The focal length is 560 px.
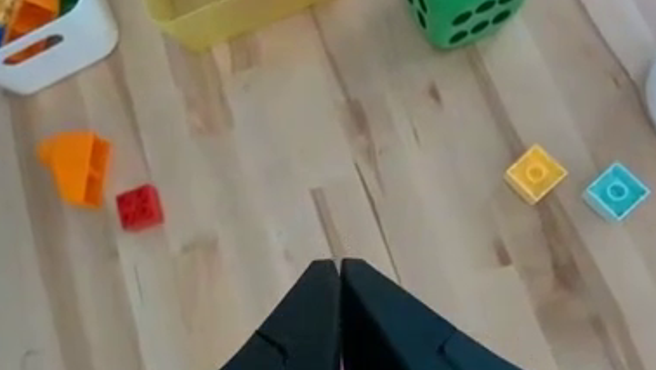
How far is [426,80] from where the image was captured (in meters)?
0.492

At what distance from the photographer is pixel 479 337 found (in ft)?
1.428

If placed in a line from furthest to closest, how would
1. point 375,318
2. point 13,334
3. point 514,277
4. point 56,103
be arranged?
point 56,103 > point 13,334 > point 514,277 > point 375,318

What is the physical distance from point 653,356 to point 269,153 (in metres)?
0.332

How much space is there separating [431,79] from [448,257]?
0.502 ft

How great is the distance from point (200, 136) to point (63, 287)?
0.181 meters

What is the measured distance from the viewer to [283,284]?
0.463 metres

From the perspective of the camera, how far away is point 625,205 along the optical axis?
0.432m

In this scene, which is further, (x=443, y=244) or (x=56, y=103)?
(x=56, y=103)

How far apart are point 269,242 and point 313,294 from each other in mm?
389

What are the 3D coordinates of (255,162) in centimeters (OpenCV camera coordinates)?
(-6.4, -1.9, 49.3)

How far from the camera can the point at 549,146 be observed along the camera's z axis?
46.5 cm

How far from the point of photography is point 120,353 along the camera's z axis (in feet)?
1.522

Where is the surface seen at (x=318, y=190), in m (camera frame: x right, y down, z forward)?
(-0.009, 0.005, 0.479)

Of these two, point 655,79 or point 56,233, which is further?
point 56,233

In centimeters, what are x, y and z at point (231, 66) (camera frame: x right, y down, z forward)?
(-8.9, -10.8, 51.9)

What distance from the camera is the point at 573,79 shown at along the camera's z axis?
47.7 centimetres

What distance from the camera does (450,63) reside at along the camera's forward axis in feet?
1.621

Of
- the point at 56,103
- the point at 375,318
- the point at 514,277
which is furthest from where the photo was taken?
the point at 56,103

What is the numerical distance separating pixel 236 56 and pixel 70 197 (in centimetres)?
19.4

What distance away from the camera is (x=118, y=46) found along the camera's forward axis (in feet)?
1.775

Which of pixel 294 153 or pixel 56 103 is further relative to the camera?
pixel 56 103

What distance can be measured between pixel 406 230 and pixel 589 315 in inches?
5.81
